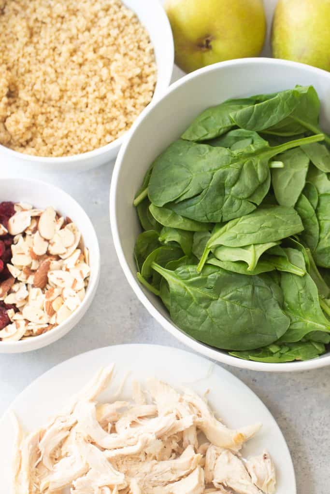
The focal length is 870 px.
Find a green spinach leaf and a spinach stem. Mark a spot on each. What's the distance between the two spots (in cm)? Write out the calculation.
Green spinach leaf: at (213, 179), depth ≈ 52.2 cm
Spinach stem: at (295, 144), depth ≈ 53.1 cm
Gap in the image plane ≈ 5.5 cm
Depth gap = 53.1 − 52.2 = 0.9 cm
Straight-line distance = √(gap in the image plane² + depth gap²) = √(5.5² + 0.9²) = 5.6 cm
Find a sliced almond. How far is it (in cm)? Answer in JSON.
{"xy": [76, 242], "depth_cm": 59.1}
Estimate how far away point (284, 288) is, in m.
0.530
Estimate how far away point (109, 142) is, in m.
0.585
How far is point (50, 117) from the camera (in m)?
0.586
